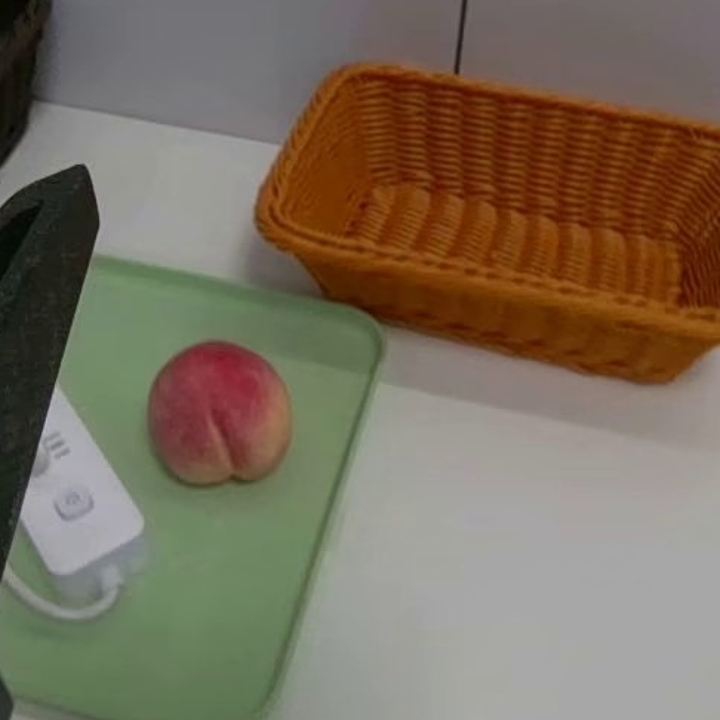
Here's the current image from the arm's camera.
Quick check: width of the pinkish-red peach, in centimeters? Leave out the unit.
6.7
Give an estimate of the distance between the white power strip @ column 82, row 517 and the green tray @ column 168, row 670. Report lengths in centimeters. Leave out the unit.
7.9
